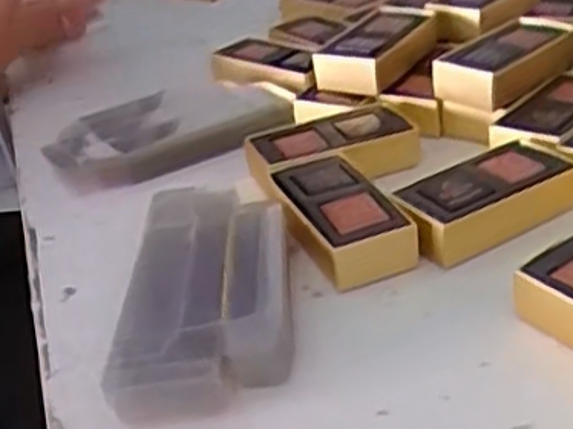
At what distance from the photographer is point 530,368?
450 mm

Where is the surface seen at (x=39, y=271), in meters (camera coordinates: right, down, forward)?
(-0.158, 0.037, 0.587)

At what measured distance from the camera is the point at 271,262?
1.612ft

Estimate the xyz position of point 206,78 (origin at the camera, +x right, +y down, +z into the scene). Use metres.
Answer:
(-0.067, -0.113, 0.757)

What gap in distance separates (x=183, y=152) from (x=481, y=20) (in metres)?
0.27

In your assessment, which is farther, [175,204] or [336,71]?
[336,71]

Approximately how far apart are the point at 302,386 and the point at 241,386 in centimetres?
3.2

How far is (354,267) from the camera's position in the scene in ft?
1.71

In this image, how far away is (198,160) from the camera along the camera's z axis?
2.231 ft

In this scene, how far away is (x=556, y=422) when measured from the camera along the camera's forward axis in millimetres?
411

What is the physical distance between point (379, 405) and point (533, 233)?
174 millimetres

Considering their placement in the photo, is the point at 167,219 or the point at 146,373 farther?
the point at 167,219

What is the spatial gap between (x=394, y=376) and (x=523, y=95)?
0.929ft

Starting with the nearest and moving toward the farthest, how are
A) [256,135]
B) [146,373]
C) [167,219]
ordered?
[146,373] < [167,219] < [256,135]

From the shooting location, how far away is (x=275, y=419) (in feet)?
1.46

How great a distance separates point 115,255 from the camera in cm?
57.9

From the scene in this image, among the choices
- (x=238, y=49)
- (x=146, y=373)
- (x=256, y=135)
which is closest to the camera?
(x=146, y=373)

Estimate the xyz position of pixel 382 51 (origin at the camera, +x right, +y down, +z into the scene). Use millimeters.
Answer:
(72, -123, 676)

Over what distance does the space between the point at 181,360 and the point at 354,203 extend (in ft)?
0.53

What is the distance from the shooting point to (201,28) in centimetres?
93.2

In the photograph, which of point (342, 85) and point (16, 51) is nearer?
point (342, 85)

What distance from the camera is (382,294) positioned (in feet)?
1.72

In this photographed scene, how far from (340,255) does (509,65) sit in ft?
0.71
